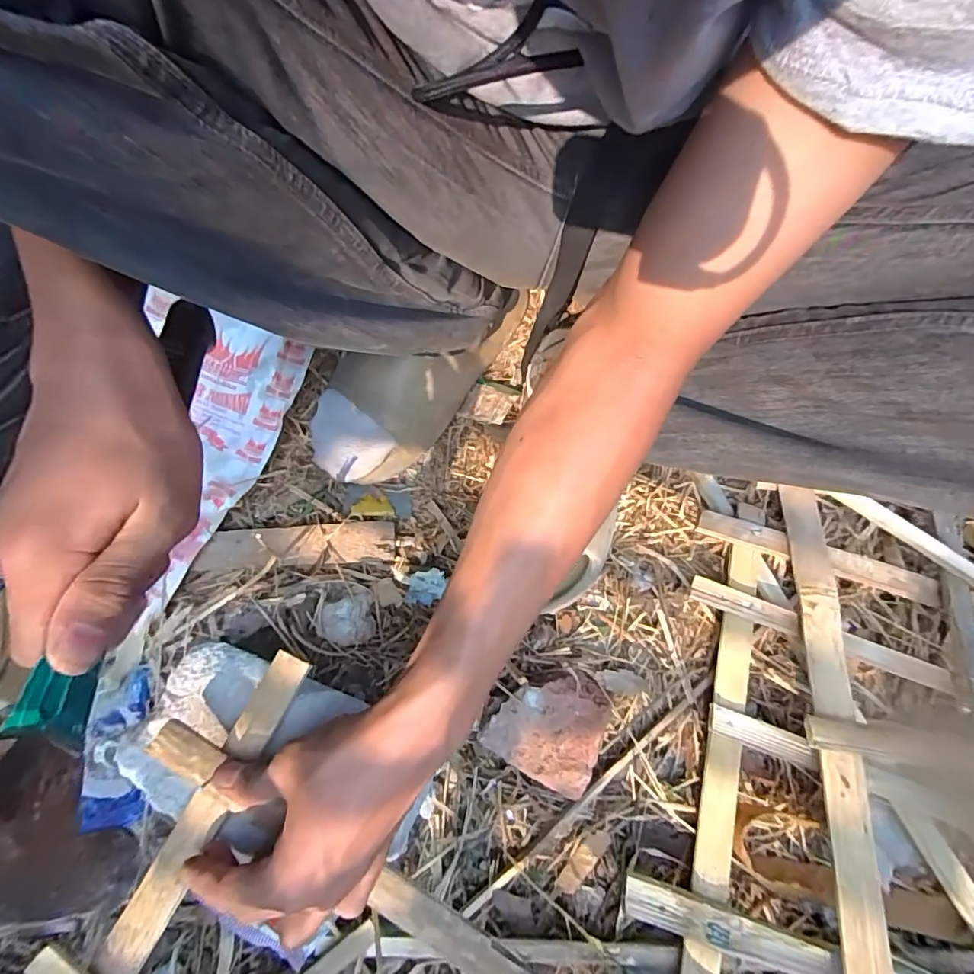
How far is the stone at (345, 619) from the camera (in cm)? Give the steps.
Opposite edges: (315, 621), (375, 621)
Actual size ~ 4.9 cm
Size in pixels = 375 - 315 = 60 px
Focal length ~ 510 px
Distance = focal length * actual size / size in pixels = 510 * 4.9 / 60 = 41.6 cm
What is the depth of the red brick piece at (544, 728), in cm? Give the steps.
Opposite edges: (490, 717), (589, 782)
Actual size ~ 8.9 cm
Size in pixels = sqrt((589 - 490)**2 + (782 - 717)**2) = 118 px
Distance = focal length * actual size / size in pixels = 510 * 8.9 / 118 = 38.5 cm
